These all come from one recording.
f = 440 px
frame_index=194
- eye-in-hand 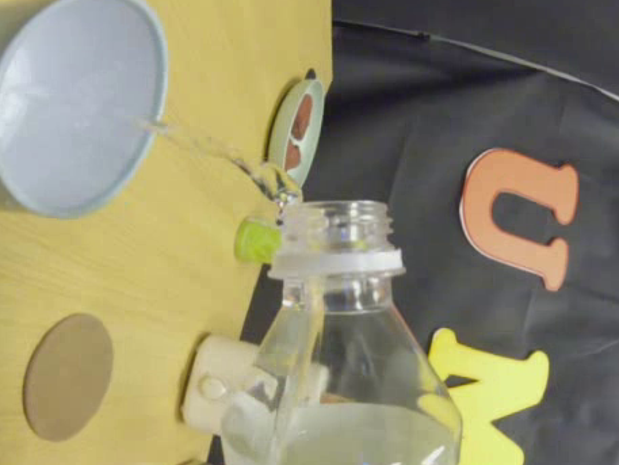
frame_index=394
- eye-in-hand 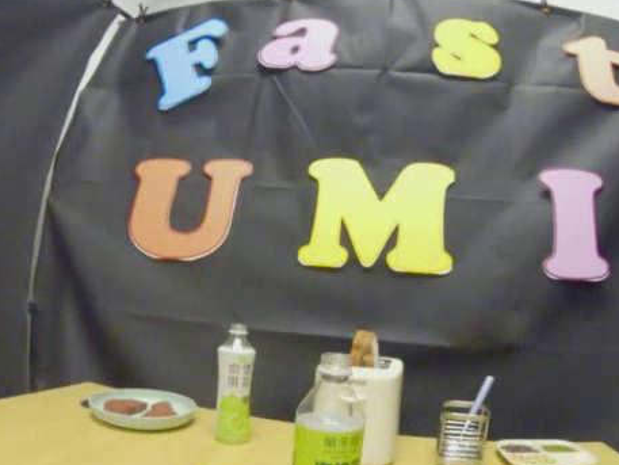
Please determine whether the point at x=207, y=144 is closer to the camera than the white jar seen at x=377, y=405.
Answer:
No
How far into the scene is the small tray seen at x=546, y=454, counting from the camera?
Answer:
Roughly 0.534 m
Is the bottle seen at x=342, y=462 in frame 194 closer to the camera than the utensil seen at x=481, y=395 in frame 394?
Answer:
Yes
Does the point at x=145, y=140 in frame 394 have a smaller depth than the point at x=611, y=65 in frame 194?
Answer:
No
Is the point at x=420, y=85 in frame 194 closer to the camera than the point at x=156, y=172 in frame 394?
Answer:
Yes
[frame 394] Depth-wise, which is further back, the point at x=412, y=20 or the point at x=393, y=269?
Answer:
The point at x=412, y=20
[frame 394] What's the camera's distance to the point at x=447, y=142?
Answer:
Roughly 1.004 m
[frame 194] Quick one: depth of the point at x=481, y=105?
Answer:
Roughly 0.932 m
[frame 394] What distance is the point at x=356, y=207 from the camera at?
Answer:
Roughly 1.001 m
